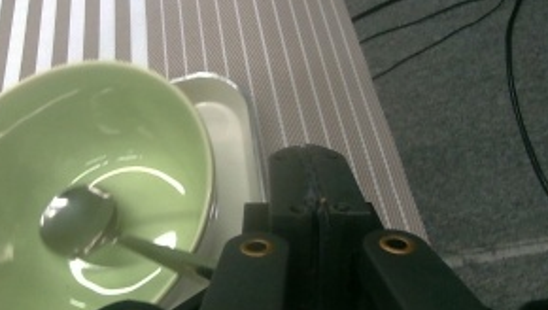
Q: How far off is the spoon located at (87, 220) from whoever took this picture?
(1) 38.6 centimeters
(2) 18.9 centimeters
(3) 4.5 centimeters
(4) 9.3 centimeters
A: (2)
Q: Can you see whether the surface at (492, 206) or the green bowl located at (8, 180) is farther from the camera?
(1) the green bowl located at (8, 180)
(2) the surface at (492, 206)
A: (2)
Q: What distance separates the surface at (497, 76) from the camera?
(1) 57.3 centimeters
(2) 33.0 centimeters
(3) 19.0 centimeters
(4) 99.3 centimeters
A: (4)
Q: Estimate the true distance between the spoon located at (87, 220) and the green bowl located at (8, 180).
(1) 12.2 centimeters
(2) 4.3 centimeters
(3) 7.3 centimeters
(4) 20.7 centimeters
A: (2)
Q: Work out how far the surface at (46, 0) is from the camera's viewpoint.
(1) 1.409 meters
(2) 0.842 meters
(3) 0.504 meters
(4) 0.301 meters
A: (4)
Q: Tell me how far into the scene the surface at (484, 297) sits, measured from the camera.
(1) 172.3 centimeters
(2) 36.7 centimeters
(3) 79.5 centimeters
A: (3)
